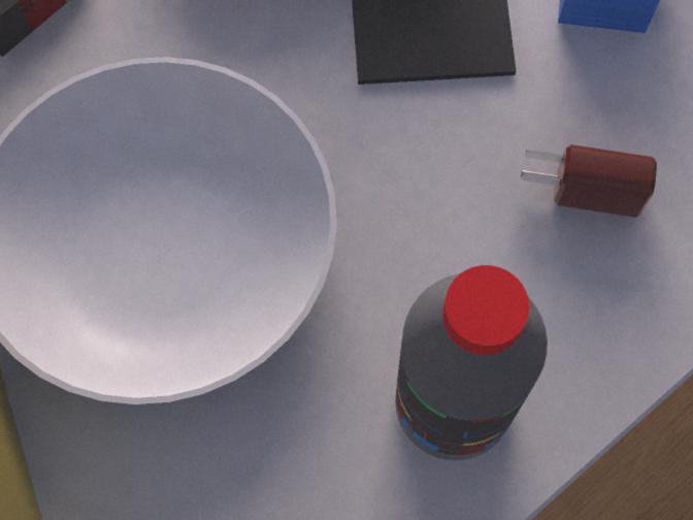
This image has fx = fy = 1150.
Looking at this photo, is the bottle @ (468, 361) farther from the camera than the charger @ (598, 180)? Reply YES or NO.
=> NO.
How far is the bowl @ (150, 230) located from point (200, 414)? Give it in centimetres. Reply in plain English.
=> As the crow flies, the bowl @ (150, 230) to point (200, 414) is 9.7 cm.
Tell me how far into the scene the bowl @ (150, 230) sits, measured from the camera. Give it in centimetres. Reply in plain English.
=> From the viewpoint of this photo, the bowl @ (150, 230) is 58.1 cm away.
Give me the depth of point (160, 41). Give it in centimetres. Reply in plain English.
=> The range from the camera to point (160, 41) is 62.2 cm.
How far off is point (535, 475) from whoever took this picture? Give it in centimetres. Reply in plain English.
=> In camera coordinates, point (535, 475) has a depth of 54.2 cm.
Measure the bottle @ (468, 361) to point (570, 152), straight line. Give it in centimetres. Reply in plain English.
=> The Euclidean distance from the bottle @ (468, 361) to point (570, 152) measures 17.4 cm.
